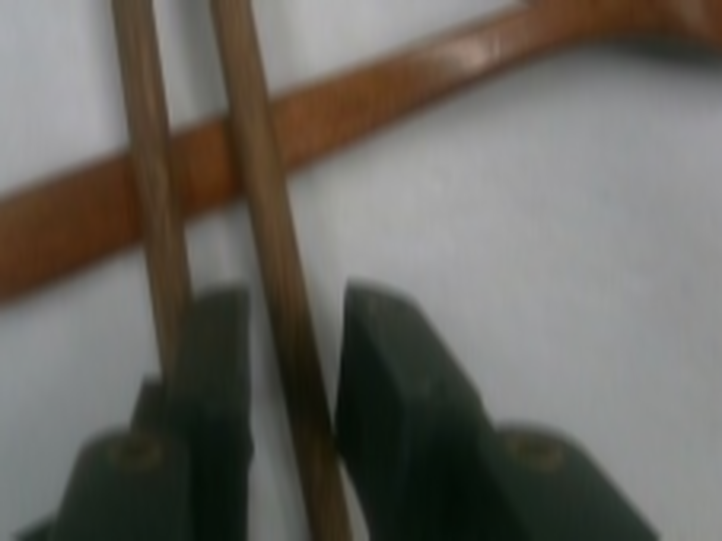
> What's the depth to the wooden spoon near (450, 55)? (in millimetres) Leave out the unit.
111
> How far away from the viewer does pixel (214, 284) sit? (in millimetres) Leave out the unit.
114
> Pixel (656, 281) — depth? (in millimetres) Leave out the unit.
132
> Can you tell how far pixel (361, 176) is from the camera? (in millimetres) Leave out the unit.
119
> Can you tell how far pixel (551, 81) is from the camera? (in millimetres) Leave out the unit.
126
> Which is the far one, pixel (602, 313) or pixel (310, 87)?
pixel (602, 313)
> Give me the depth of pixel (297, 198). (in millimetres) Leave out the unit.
116
